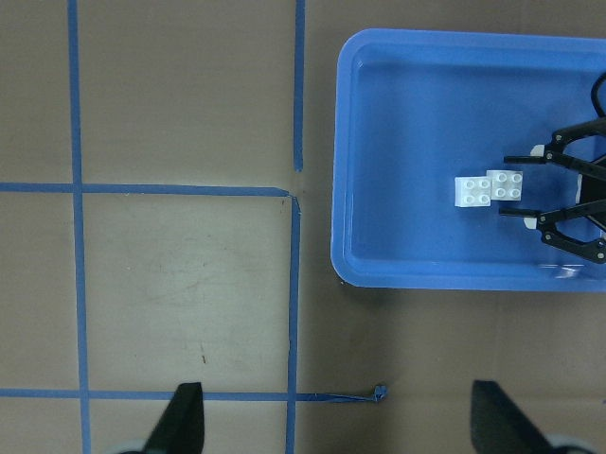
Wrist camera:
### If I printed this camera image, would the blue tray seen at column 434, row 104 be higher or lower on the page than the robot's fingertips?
The blue tray seen at column 434, row 104 is higher in the camera image.

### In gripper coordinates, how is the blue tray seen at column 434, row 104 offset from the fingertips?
12.5 cm to the right, 15.6 cm up and 33.8 cm forward in the hand's frame.

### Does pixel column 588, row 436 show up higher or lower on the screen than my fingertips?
Pixel column 588, row 436 is lower in the image.

